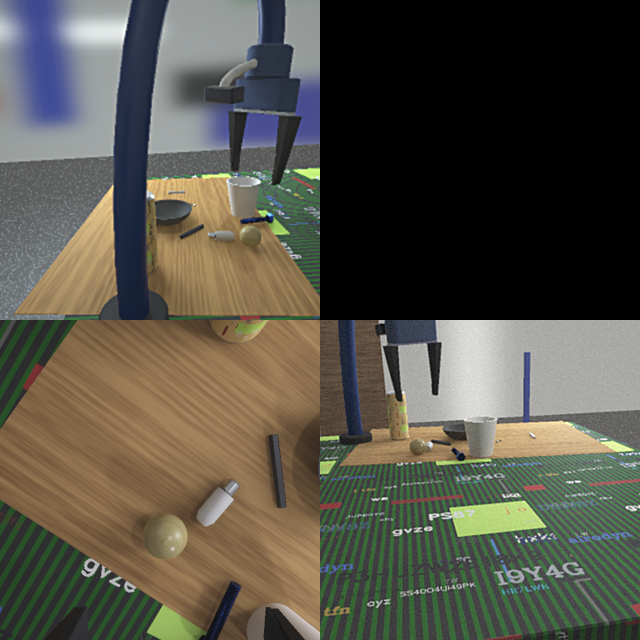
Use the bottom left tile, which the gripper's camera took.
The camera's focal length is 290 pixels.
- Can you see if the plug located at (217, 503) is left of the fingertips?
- No.
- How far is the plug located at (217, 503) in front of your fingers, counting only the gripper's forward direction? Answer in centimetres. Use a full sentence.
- The axial distance from the jaws to the plug located at (217, 503) is 12.2 cm.
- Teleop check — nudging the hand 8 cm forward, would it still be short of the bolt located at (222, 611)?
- Yes.
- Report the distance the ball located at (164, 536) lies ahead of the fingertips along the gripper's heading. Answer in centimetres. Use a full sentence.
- The remaining forward travel before the fingers are even with the ball located at (164, 536) is 9.6 cm.
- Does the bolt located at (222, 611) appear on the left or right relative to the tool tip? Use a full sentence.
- To grasp the bolt located at (222, 611), the jaws have to slide right.
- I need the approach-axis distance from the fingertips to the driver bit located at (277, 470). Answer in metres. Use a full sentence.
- In the pointing direction, the distance still to close between the jaws and the driver bit located at (277, 470) is 0.138 m.
